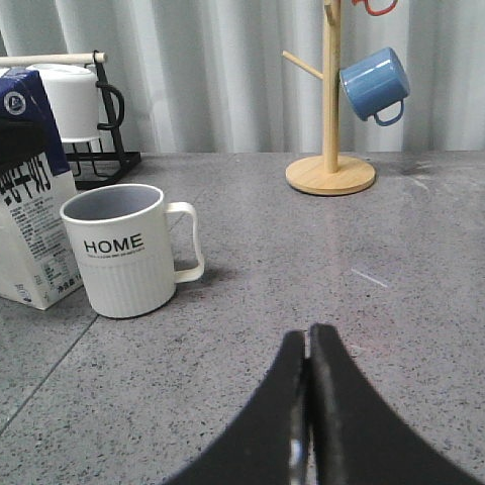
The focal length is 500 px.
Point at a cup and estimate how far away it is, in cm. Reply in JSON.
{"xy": [115, 253], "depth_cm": 40.1}
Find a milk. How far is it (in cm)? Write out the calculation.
Location: (21, 202)
Endpoints: (33, 70), (33, 307)
Span in pixels = 307 - 70 = 237 px
Physical span ~ 20.7 cm
Distance = focal length * physical span / span in pixels = 500 * 20.7 / 237 = 43.7 cm
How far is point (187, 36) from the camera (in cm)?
79.4
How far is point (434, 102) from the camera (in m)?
0.803
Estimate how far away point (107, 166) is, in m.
0.792
